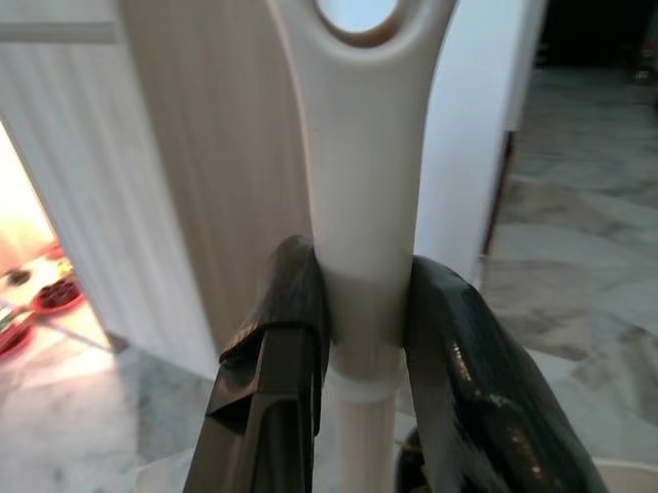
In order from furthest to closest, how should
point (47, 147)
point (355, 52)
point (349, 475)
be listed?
point (47, 147), point (349, 475), point (355, 52)

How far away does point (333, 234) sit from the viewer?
0.262 ft

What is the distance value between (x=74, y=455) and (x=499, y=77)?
117.1cm

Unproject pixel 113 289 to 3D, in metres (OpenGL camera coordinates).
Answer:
(-0.494, -0.101, -0.942)

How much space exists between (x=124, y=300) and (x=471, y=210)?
0.810 m

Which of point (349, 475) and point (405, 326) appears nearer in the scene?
point (405, 326)

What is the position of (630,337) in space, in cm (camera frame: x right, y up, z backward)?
(79.3, -24.9, -111.9)

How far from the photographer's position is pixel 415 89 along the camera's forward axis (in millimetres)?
65

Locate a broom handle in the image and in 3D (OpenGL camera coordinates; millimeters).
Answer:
[360, 154], at (4, 15, -69)

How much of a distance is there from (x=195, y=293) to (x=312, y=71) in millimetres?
788

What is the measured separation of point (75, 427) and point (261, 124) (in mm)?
802

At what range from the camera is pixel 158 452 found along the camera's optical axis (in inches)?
35.23

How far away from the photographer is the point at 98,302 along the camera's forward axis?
101.7cm

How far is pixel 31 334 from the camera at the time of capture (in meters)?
1.207

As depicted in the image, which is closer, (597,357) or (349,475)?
(349,475)

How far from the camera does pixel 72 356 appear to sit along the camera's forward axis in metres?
1.136

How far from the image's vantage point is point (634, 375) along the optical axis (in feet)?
3.323

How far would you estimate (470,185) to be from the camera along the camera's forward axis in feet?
3.041
